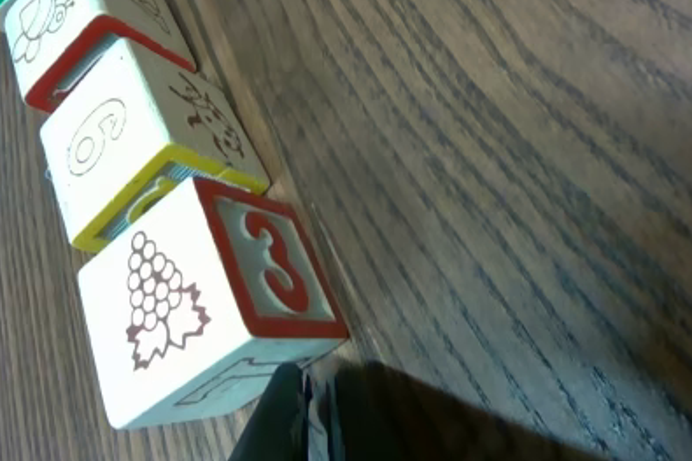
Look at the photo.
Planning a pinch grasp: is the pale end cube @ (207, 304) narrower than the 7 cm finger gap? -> yes
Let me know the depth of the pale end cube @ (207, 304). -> 8.5 cm
